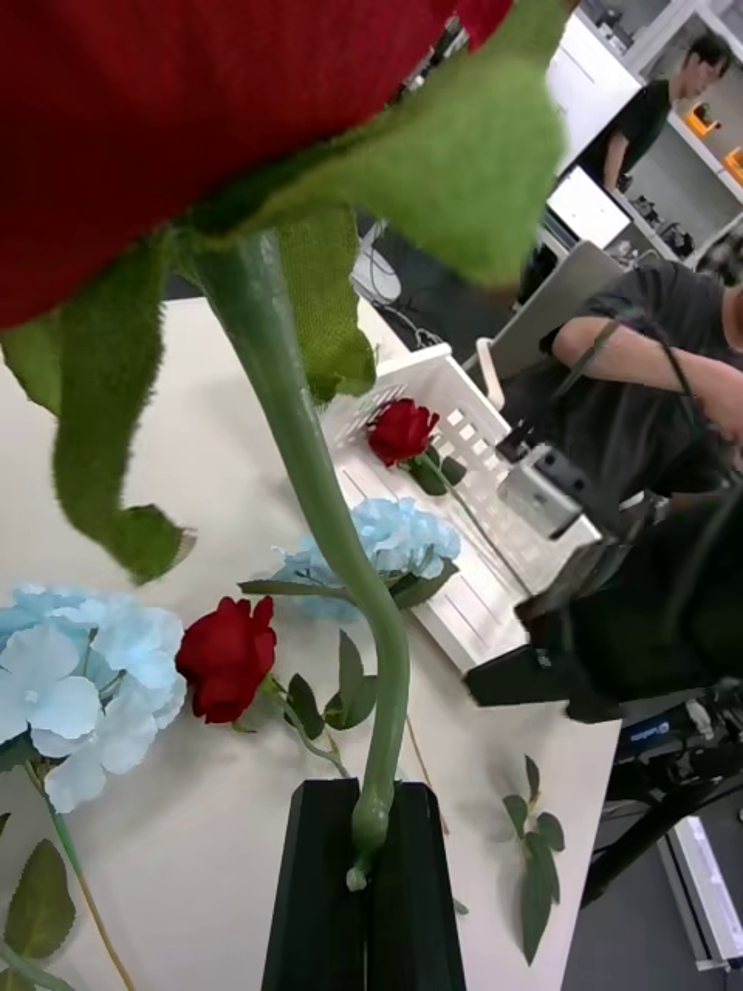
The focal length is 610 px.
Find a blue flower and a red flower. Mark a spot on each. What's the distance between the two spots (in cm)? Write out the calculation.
Blue flower: at (37, 678), depth ≈ 28.5 cm
Red flower: at (228, 655), depth ≈ 40.6 cm
Offset across the image ≈ 6.6 cm
Depth offset = 40.6 − 28.5 = 12.1 cm
Distance = √(offset across the image² + depth offset²) = √(6.6² + 12.1²) = 13.8 cm
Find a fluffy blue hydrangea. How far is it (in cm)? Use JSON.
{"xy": [390, 538], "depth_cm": 48.4}
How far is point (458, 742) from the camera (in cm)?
57.1
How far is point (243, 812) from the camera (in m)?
0.410
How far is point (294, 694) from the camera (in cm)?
47.2
